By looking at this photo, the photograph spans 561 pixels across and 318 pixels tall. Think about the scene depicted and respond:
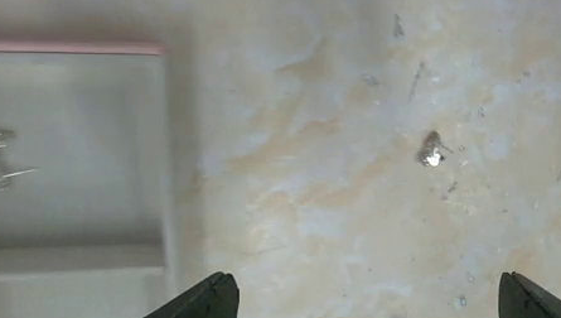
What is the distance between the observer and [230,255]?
0.259 meters

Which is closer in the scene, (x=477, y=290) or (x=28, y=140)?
(x=28, y=140)

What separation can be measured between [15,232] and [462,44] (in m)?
0.209

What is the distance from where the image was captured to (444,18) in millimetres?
241

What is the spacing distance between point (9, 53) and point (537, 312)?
0.189 m

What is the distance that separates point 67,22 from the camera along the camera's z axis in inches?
9.03

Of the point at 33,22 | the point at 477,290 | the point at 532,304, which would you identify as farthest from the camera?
the point at 477,290

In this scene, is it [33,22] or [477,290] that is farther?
[477,290]

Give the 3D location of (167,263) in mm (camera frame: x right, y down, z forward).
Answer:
(-45, 42, 226)

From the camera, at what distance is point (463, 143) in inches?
10.08

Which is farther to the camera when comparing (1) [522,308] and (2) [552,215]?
(2) [552,215]

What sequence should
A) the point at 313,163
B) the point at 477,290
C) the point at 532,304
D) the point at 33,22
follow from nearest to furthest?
the point at 532,304 → the point at 33,22 → the point at 313,163 → the point at 477,290

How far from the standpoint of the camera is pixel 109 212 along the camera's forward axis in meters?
0.245

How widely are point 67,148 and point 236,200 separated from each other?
71mm

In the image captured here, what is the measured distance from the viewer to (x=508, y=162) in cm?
26.0

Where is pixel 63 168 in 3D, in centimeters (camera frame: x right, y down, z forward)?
(-8.7, 0.5, 23.9)

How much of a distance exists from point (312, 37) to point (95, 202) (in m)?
0.115

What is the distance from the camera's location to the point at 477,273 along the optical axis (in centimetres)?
27.4

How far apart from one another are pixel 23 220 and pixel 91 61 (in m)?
0.079

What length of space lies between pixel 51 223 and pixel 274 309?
10.6 cm

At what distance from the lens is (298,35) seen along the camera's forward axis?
0.238 m

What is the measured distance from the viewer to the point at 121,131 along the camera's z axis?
23.8 centimetres

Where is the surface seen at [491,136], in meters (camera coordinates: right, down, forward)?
(0.103, -0.011, 0.256)
